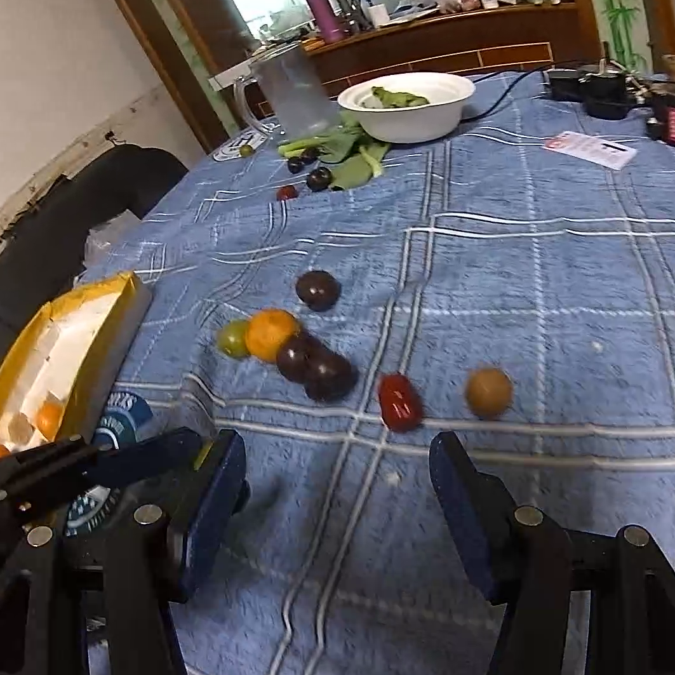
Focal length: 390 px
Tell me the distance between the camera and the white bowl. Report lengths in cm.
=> 34.5 cm
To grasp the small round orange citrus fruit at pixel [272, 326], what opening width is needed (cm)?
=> 3.2 cm
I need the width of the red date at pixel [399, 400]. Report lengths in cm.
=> 1.8 cm
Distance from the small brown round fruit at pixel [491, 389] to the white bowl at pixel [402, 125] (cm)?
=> 30.2 cm
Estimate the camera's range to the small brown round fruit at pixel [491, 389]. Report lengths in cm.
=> 15.3 cm
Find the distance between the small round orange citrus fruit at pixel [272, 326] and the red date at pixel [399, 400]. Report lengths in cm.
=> 9.1 cm
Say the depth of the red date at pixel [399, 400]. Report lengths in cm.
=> 17.0 cm
